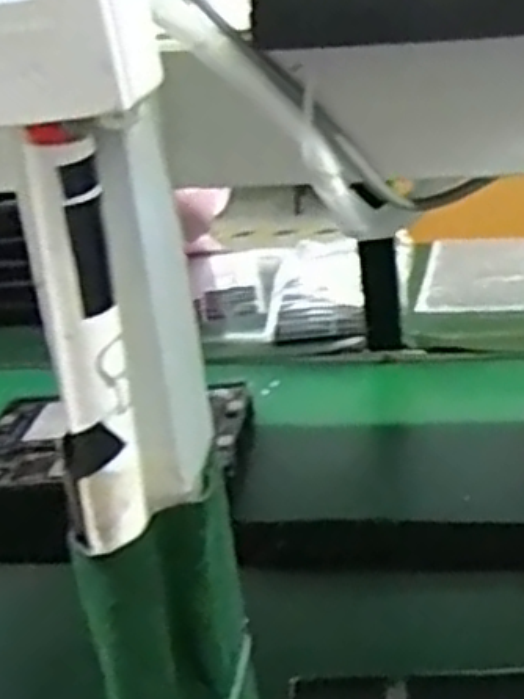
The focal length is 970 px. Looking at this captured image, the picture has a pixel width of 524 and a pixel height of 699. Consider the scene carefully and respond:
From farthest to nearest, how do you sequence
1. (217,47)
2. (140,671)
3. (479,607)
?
1. (479,607)
2. (140,671)
3. (217,47)

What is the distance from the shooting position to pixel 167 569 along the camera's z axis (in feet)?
1.222

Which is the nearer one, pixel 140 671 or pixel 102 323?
pixel 102 323

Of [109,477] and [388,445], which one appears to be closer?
[109,477]

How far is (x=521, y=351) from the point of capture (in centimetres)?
104.6

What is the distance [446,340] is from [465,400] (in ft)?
0.420

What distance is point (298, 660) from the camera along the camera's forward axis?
809 mm

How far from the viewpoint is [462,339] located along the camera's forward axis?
1095mm

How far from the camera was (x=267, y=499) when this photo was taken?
1049 mm

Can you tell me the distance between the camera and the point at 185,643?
0.390 m

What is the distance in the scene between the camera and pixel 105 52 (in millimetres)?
263

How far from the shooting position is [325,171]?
0.330 meters

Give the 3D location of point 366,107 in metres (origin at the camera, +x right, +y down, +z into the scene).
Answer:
(0.035, -0.082, 0.316)

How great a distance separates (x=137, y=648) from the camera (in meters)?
0.383

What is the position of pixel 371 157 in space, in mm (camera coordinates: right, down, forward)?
(38, -67, 328)

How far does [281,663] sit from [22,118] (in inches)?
24.65

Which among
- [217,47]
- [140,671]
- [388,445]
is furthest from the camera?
[388,445]

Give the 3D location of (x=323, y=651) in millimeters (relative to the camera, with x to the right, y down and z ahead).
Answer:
(53, 235, 806)

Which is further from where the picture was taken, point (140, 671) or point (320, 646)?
point (320, 646)

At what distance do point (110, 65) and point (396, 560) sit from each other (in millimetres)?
631

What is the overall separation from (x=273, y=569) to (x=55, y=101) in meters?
0.637

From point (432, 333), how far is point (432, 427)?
165 mm

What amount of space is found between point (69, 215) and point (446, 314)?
894mm
